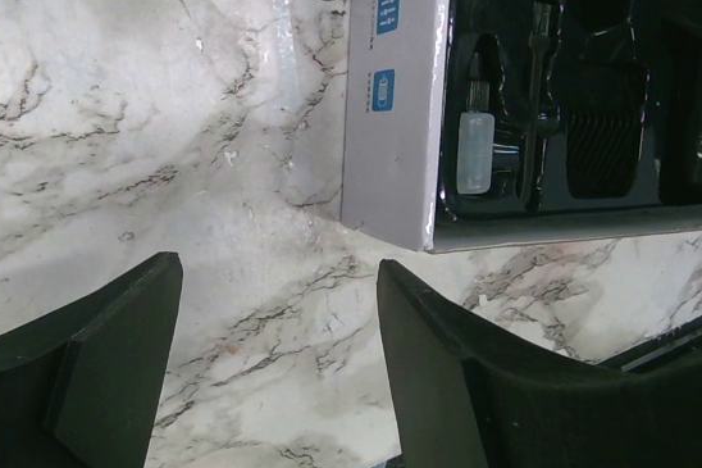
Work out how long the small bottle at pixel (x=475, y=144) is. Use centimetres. about 4.5 cm
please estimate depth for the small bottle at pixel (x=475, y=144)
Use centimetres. about 19.1 cm
